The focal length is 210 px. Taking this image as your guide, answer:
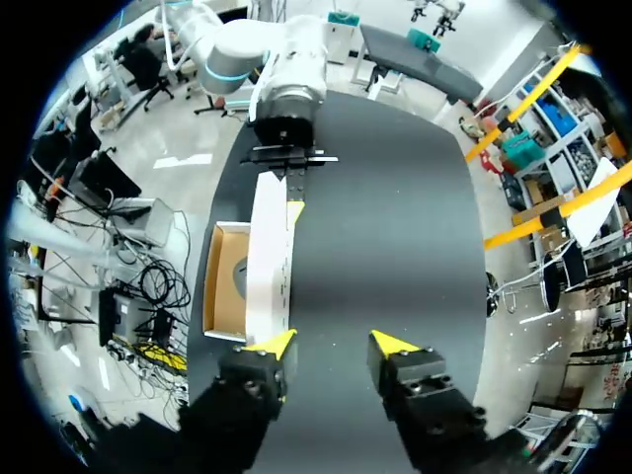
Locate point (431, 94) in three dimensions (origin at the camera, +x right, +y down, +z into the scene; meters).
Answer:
(1.387, -2.192, 1.966)

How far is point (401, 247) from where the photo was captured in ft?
1.393

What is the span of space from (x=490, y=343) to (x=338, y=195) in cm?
182.7

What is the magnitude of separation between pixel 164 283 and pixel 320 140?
1057mm

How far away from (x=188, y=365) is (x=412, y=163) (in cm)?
71.5

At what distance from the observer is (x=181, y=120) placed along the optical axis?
49.02 inches

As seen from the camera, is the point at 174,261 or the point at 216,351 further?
the point at 174,261

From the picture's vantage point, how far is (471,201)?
0.510m

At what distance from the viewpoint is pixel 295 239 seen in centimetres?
38.8

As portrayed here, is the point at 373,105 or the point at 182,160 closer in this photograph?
the point at 373,105

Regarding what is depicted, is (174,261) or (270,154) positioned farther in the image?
(174,261)

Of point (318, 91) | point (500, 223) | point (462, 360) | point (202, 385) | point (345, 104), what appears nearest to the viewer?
point (318, 91)

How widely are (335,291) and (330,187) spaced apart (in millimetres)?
219

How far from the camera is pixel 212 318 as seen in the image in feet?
1.053

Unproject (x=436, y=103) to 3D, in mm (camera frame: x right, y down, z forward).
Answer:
(1399, -1973, 1913)

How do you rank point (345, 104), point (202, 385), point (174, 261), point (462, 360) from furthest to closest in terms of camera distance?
1. point (174, 261)
2. point (345, 104)
3. point (462, 360)
4. point (202, 385)

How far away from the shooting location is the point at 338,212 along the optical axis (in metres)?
0.417

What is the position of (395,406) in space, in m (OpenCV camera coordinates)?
(0.025, 0.059, 0.061)

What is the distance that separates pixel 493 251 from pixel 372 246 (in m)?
1.763

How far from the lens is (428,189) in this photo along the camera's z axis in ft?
1.583

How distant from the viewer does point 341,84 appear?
1682 mm

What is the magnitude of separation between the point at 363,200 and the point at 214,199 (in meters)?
0.323

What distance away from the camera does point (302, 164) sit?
0.256 meters
